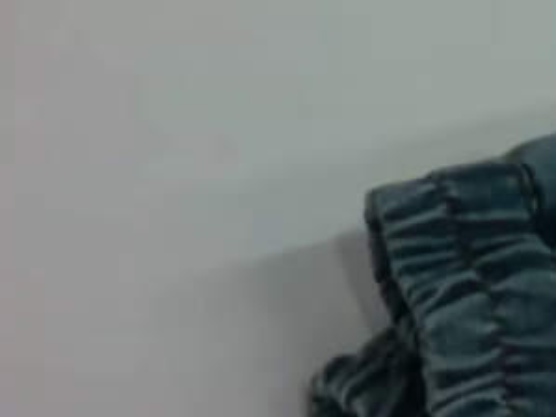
How much further from the camera does the spot at pixel 2,36 appear to be than the spot at pixel 411,228?
A: 4 cm
B: 6 cm
C: 10 cm
C: 10 cm
Work out how far the spot at pixel 289,280 is from the spot at pixel 45,254.
A: 7 cm
B: 3 cm
A: 7 cm
What's the distance from my viewpoint to the spot at pixel 497,386?
A: 24 cm
B: 47 cm
A: 24 cm
Judge whether the spot at pixel 328,378 lies more than 40 cm away from the camera.
A: No
B: Yes
A: No
What is the depth value of the spot at pixel 45,254?
A: 31 cm
B: 47 cm
C: 71 cm
D: 21 cm
A: 31 cm
Please report the distance between the lens and the spot at pixel 289,280.
A: 31 cm
B: 66 cm
A: 31 cm
